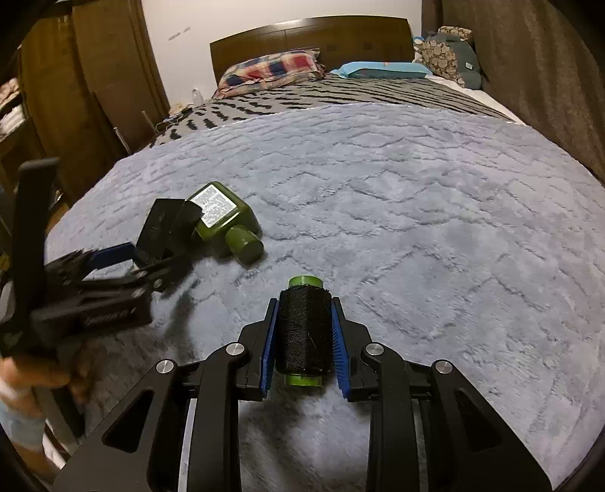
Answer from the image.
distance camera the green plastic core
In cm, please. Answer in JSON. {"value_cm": 9.9}
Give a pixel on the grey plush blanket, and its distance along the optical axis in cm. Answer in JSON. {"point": [416, 227], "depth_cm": 16.7}
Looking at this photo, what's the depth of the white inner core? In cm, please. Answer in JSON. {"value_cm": null}
